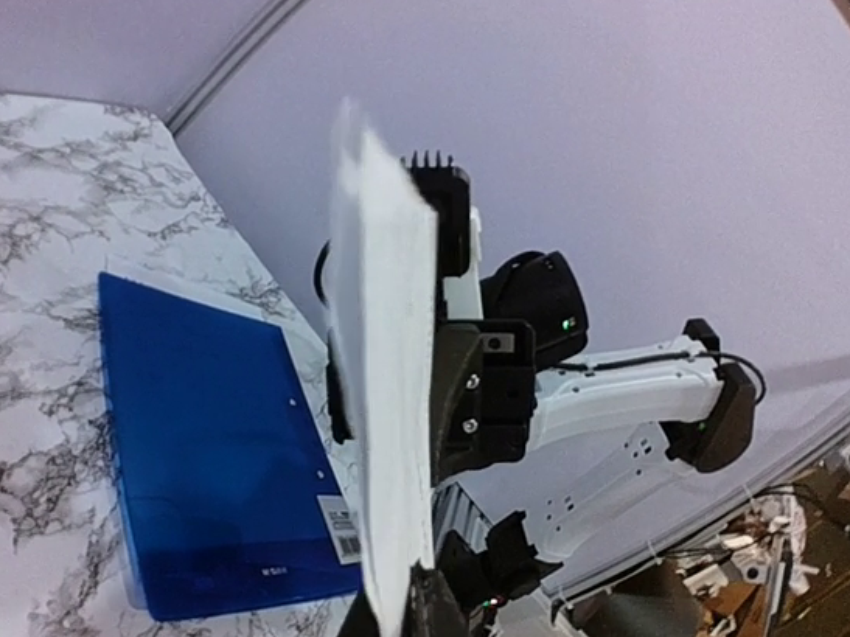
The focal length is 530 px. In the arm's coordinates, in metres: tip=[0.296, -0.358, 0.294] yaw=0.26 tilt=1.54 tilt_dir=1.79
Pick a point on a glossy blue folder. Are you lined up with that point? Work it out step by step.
Glossy blue folder: at (226, 477)
Where the gripper would land, going straight down: below the picture
Offset right in the picture ≈ 0.068 m
Offset up in the picture ≈ 0.245 m
Picture right, in the arm's axes = (cos(yaw), sin(yaw)) = (cos(0.26), sin(0.26)) = (0.966, 0.257)
Picture up, in the arm's axes = (-sin(yaw), cos(yaw)) = (-0.257, 0.966)
Move = offset right * picture right + offset up * picture up = 0.068 * (0.966, 0.257) + 0.245 * (-0.257, 0.966) = (0.003, 0.254) m
Target = tip + move = (0.296, -0.358) + (0.003, 0.254) = (0.299, -0.104) m
Length of the move = sqrt(0.003^2 + 0.254^2) = 0.254 m
Lined up (within 0.02 m)? 0.254 >= 0.02, so no
